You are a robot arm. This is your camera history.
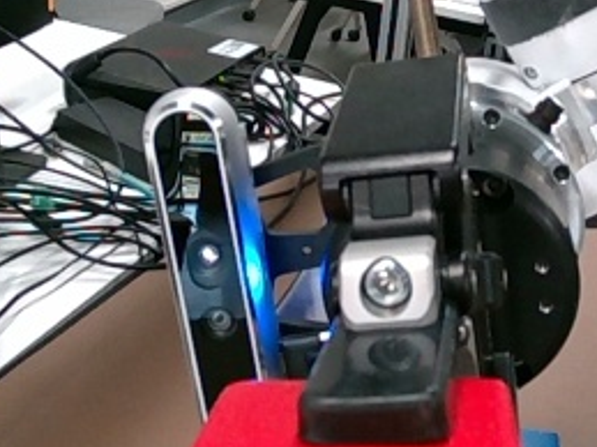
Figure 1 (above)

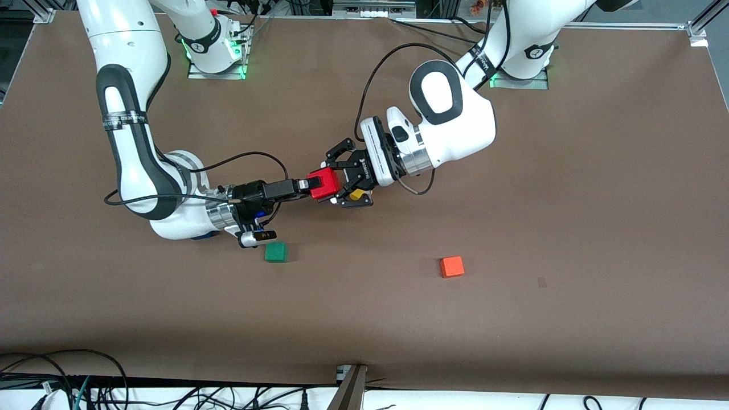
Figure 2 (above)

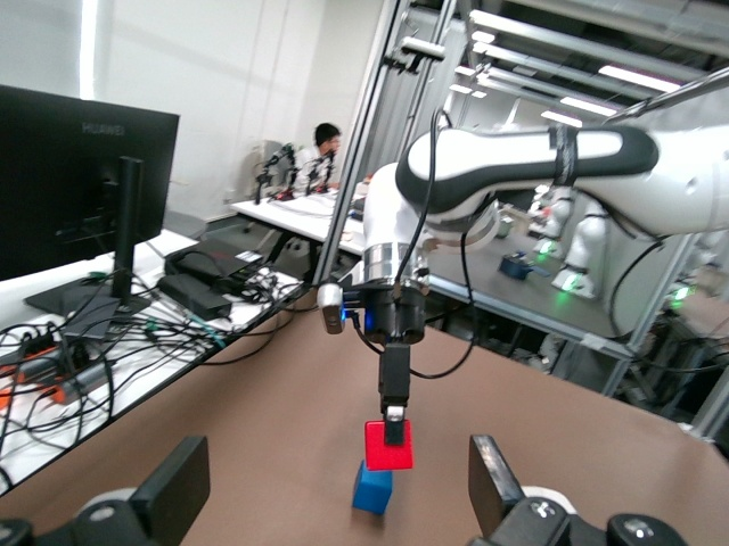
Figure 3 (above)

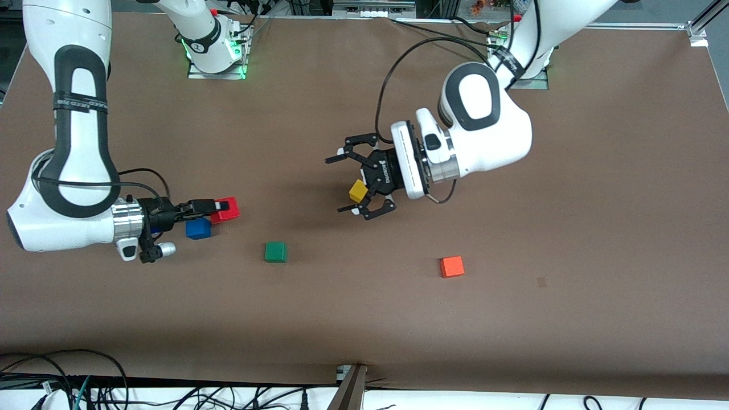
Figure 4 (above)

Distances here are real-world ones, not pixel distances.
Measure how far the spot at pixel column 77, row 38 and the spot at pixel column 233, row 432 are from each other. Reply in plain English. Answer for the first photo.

A string stretched from the spot at pixel column 77, row 38 to the spot at pixel column 233, row 432 would measure 1454 millimetres.

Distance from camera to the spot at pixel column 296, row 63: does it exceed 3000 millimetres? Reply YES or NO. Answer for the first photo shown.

NO

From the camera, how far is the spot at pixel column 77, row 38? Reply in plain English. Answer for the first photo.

Measured from the camera, the spot at pixel column 77, row 38 is 1507 millimetres away.

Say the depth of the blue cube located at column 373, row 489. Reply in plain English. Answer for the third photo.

The scene depth at the blue cube located at column 373, row 489 is 646 millimetres.

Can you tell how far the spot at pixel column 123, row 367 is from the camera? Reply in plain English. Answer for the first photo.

The spot at pixel column 123, row 367 appears at a camera distance of 770 millimetres.

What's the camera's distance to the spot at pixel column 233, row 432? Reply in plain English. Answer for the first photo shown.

From the lens, the spot at pixel column 233, row 432 is about 135 millimetres away.

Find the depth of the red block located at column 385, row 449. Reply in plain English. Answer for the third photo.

Relative to the camera, the red block located at column 385, row 449 sits at a depth of 537 millimetres.

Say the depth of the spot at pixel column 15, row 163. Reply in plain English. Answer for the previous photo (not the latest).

Seen from the camera, the spot at pixel column 15, row 163 lies at a depth of 720 millimetres.

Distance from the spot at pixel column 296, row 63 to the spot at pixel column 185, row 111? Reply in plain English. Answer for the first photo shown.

The straight-line distance between the spot at pixel column 185, row 111 and the spot at pixel column 296, row 63 is 1261 millimetres.

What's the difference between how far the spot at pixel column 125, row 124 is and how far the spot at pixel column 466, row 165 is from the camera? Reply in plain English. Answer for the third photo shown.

The spot at pixel column 125, row 124 sits deeper in the scene than the spot at pixel column 466, row 165, by 425 millimetres.

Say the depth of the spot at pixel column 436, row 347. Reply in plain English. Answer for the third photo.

The distance between the lens and the spot at pixel column 436, row 347 is 1292 millimetres.

